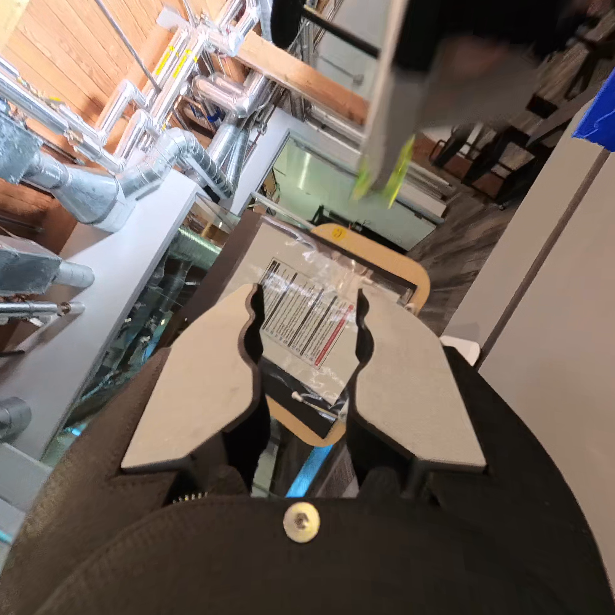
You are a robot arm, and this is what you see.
Q1. the depth at the point at column 204, row 33?
A1. It's roughly 2.51 metres from the lens.

Q2. the depth at the cube at pixel column 401, row 163?
A2. It's roughly 0.15 metres from the lens.

Q3. the depth at the point at column 306, row 425?
A3. It's roughly 0.50 metres from the lens.

Q4. the depth at the point at column 374, row 141?
A4. It's roughly 0.14 metres from the lens.

